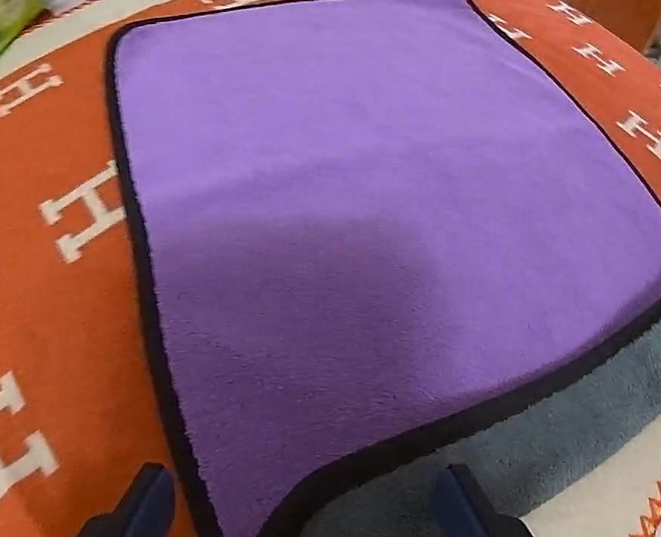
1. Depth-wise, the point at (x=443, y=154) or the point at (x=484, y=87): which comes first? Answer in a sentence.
The nearer to the camera, of the point at (x=443, y=154) and the point at (x=484, y=87), is the point at (x=443, y=154).
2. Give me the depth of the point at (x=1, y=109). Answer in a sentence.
The distance between the lens and the point at (x=1, y=109) is 23.4 cm.
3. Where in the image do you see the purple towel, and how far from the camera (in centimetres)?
(x=378, y=205), 20.0 cm
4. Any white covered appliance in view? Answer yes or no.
no
